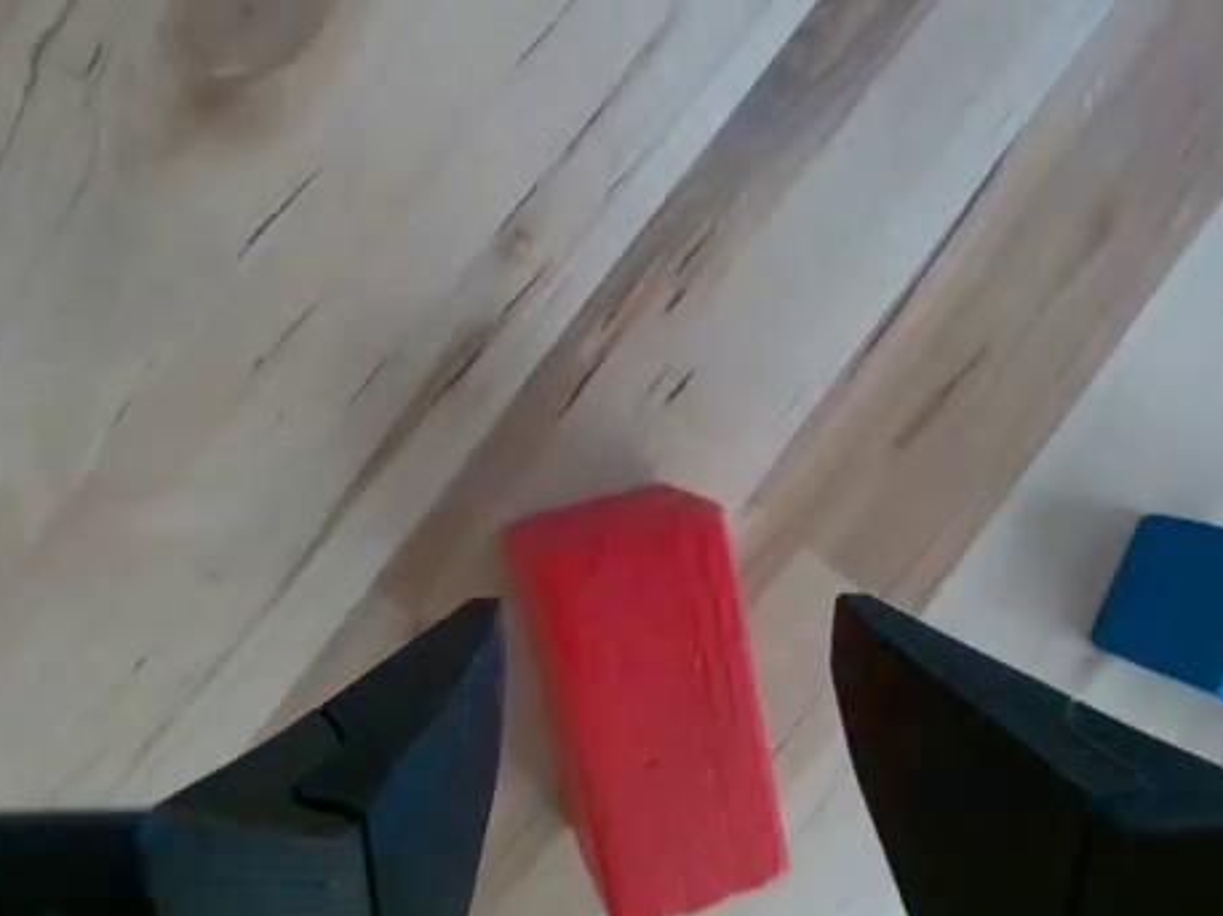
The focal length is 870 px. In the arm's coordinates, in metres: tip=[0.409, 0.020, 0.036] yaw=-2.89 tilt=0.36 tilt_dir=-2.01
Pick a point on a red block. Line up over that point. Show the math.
Red block: at (647, 701)
Going straight down, the gripper lands at: (650, 607)
Error right in the picture ≈ 0.000 m
Error up in the picture ≈ -0.013 m
Picture right, in the arm's axes = (cos(yaw), sin(yaw)) = (cos(-2.89), sin(-2.89)) = (-0.969, -0.249)
Picture up, in the arm's axes = (-sin(yaw), cos(yaw)) = (0.249, -0.969)
Move = error right × picture right + error up × picture up = 0.000 × (-0.969, -0.249) + (-0.013) × (0.249, -0.969) = (-0.003, 0.013) m
Goal = tip + move = (0.409, 0.020) + (-0.003, 0.013) = (0.406, 0.033) m
Length of the move = √((-0.003)² + 0.013²) = 0.013 m
Lined up before moving (within 0.02 m)? 0.013 < 0.02, so yes
